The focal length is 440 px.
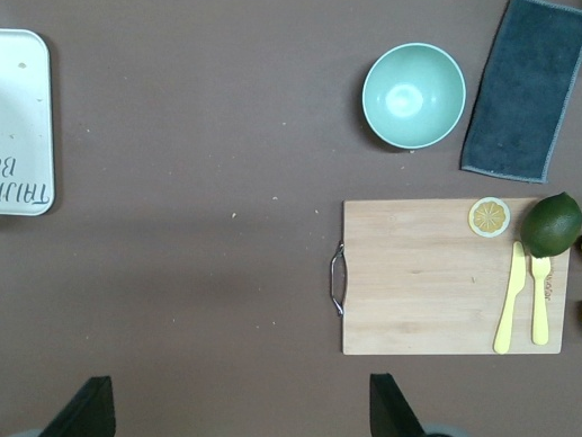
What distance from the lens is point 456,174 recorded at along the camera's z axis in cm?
63.7

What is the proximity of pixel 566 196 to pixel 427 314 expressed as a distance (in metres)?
0.245

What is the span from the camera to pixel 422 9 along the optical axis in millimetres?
605

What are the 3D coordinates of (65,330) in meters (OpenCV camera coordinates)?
(-0.358, 0.178, 0.671)

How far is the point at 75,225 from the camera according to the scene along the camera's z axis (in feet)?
2.119

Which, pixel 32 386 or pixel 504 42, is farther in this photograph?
pixel 32 386

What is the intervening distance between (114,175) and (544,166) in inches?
24.49

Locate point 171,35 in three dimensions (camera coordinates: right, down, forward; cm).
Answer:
(-16.8, -25.8, 60.8)

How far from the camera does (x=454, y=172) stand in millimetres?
638

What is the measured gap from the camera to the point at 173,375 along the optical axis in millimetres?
683

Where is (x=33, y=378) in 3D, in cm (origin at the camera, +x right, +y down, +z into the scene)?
(-42.0, 26.2, 68.3)

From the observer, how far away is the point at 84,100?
2.034 ft

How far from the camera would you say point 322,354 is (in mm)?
677

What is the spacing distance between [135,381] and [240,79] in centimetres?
49.7

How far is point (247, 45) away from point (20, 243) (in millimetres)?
455

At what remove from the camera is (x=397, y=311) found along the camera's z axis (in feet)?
2.150

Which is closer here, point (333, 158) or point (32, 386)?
point (333, 158)

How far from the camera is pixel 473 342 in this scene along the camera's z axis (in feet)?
2.175

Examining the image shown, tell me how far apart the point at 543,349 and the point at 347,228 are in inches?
13.83

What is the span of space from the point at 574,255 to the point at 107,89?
0.725 m

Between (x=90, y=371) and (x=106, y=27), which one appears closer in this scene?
(x=106, y=27)
